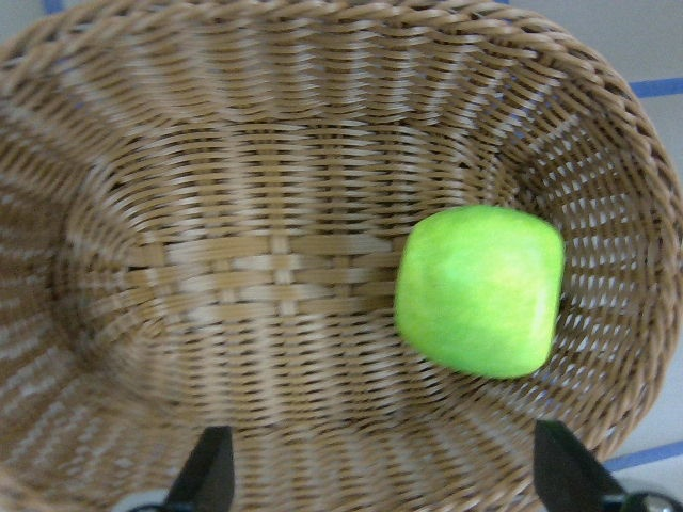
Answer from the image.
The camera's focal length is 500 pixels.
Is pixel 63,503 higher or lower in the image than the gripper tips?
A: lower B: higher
A: lower
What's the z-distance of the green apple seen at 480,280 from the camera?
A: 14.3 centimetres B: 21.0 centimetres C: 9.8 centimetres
B: 21.0 centimetres
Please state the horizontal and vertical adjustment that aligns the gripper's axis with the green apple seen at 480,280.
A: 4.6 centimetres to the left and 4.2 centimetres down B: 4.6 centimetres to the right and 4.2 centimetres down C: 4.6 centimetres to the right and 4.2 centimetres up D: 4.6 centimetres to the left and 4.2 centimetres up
C: 4.6 centimetres to the right and 4.2 centimetres up
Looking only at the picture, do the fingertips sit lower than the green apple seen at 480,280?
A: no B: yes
B: yes
